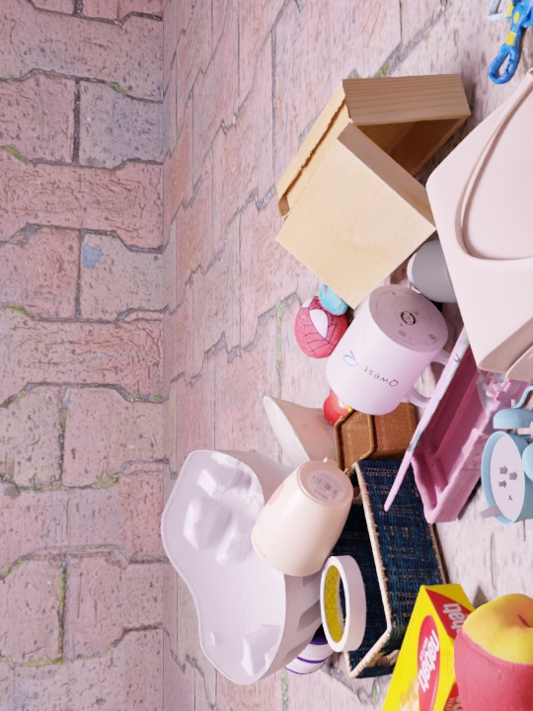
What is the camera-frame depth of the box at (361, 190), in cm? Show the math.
Opposite edges: (458, 74), (326, 285)
Real span parallel to the image plane ≈ 25.3 cm
Span in the image = sqrt((458 - 326)^2 + (285 - 74)^2) = 249 px
Focal length ≈ 910 px
Depth = focal length * real span / span in the image = 910 * 25.3 / 249 = 92.5 cm
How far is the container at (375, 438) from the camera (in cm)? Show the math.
Opposite edges: (334, 433), (418, 419)
Real span parallel to the image plane ≈ 9.3 cm
Span in the image = sqrt((418 - 334)^2 + (433 - 419)^2) = 85 px
Depth = focal length * real span / span in the image = 910 * 9.3 / 85 = 99.6 cm
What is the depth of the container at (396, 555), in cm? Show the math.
Opposite edges: (362, 460), (388, 675)
Real span parallel to the image plane ≈ 22.6 cm
Span in the image = sqrt((388 - 362)^2 + (675 - 460)^2) = 217 px
Depth = focal length * real span / span in the image = 910 * 22.6 / 217 = 94.8 cm
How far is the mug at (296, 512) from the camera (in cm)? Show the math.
Opposite edges: (335, 463), (273, 568)
Real span parallel to the image plane ≈ 12.7 cm
Span in the image = sqrt((335 - 273)^2 + (568 - 463)^2) = 122 px
Depth = focal length * real span / span in the image = 910 * 12.7 / 122 = 94.7 cm
